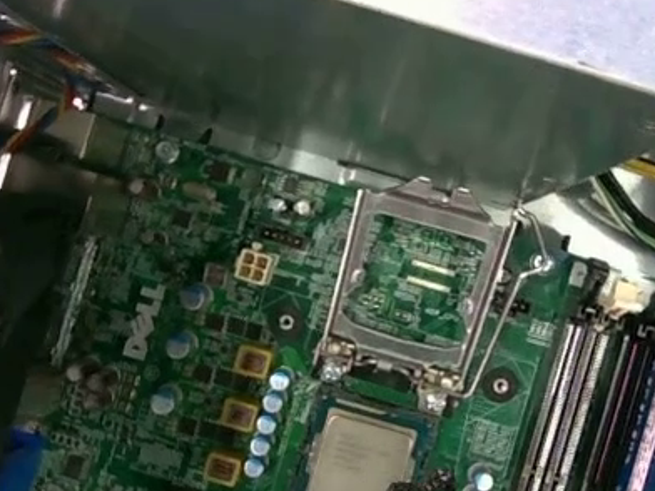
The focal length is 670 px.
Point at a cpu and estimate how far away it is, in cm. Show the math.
Location: (356, 463)
Edges: (309, 450), (409, 478)
Apparent span = √((409 - 309)² + (478 - 450)²) = 104 px
Physical span ≈ 3.4 cm
Depth = focal length × physical span / apparent span = 670 × 3.4 / 104 = 21.9 cm
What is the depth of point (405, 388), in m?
0.221
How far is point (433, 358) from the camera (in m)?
0.220
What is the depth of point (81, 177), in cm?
19.5
